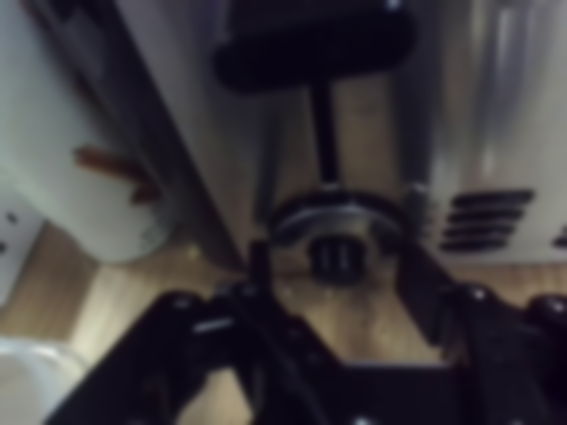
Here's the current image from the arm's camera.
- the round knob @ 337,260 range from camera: 15 centimeters
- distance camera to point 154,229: 22 centimeters
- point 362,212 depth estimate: 14 centimeters
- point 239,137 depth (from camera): 12 centimeters
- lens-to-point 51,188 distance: 17 centimeters
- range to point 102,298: 22 centimeters
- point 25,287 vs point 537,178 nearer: Point 537,178
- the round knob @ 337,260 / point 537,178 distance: 7 centimeters
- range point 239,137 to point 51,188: 10 centimeters
